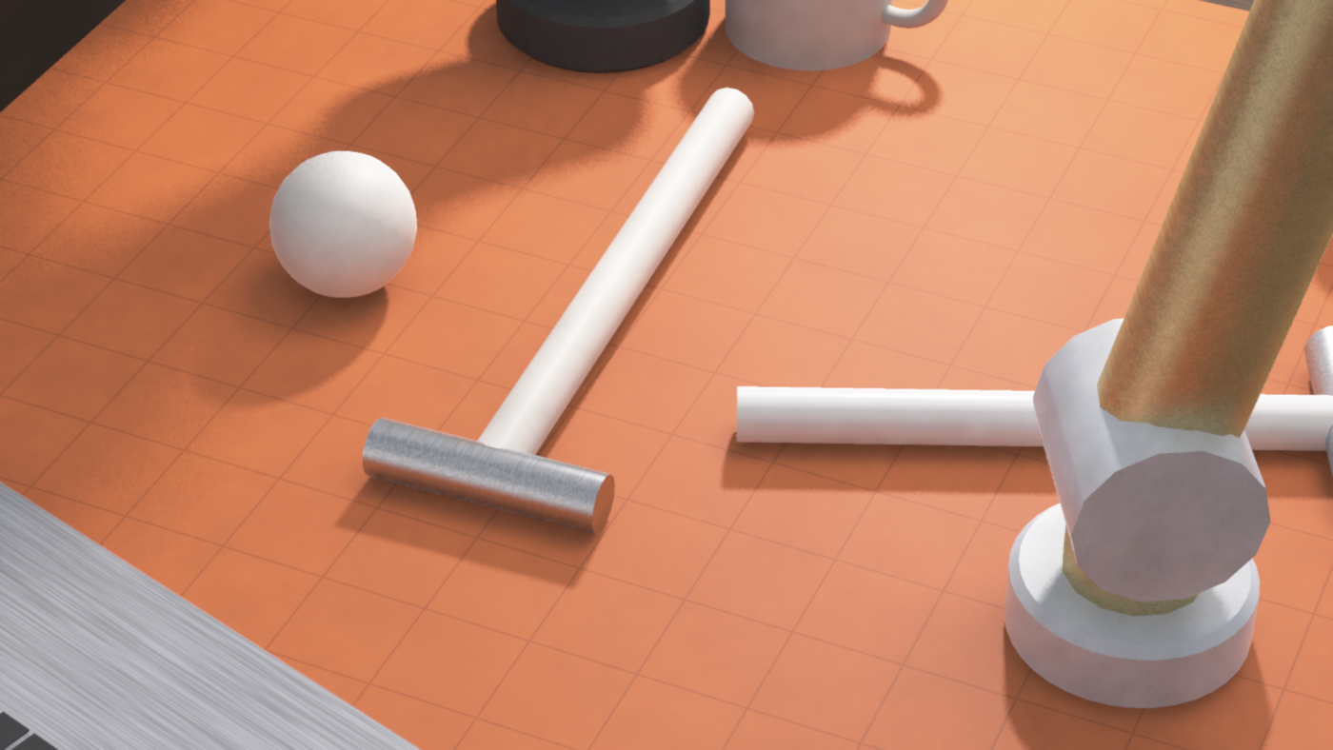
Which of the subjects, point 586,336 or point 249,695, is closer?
point 249,695

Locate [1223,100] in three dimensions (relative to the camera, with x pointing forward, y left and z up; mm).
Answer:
(1086, -204, 101)

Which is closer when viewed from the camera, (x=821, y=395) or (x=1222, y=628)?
(x=1222, y=628)

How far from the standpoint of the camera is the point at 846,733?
1203 mm

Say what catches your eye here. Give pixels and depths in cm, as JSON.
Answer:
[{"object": "hammer", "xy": [566, 358], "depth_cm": 135.8}]

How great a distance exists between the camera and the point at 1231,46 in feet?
5.284

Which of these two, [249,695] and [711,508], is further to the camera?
[711,508]

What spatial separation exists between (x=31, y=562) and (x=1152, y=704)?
47.6 centimetres

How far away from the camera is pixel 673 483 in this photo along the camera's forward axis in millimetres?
1325

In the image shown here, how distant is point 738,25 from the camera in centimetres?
160.0

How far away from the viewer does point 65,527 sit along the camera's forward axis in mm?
1285

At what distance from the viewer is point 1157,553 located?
1.167 meters

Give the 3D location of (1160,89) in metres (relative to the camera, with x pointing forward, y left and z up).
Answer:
(1.577, -0.263, 0.152)

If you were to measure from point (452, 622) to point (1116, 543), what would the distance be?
285mm

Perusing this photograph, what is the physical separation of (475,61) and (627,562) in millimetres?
412

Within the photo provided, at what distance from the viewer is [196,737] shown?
1.186 metres

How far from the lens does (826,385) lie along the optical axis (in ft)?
4.527

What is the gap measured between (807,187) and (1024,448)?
0.742ft
